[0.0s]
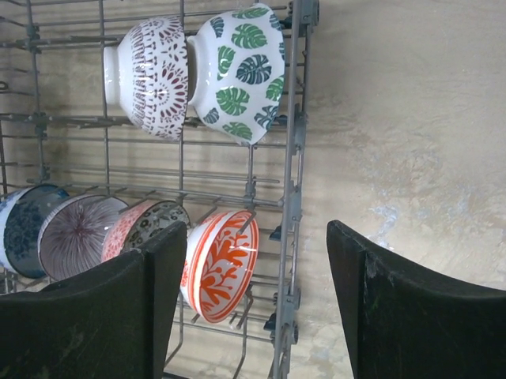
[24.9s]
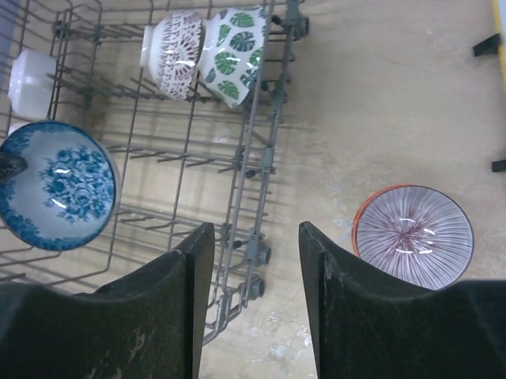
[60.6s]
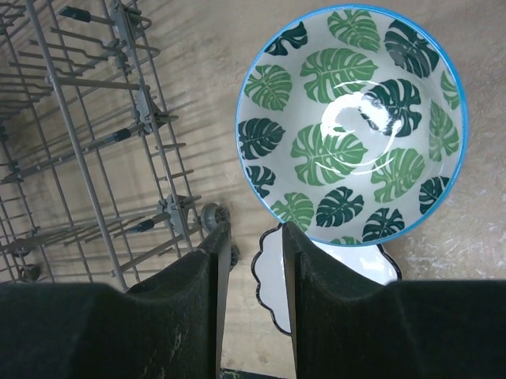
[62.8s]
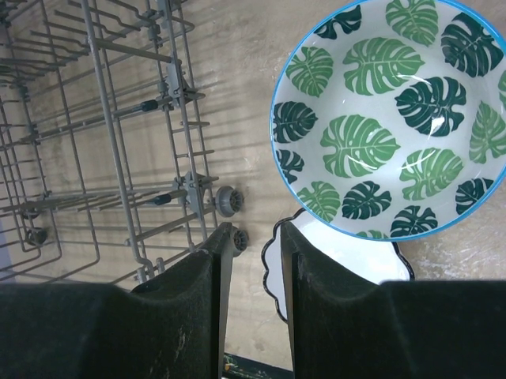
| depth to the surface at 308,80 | 186 mm. |
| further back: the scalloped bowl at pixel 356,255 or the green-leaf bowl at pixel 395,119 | The scalloped bowl. |
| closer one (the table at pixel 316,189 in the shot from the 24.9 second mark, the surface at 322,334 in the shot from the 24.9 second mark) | The surface at 322,334 in the shot from the 24.9 second mark. |
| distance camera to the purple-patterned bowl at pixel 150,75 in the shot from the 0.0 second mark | 249 mm. |
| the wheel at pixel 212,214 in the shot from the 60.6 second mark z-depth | 343 mm. |
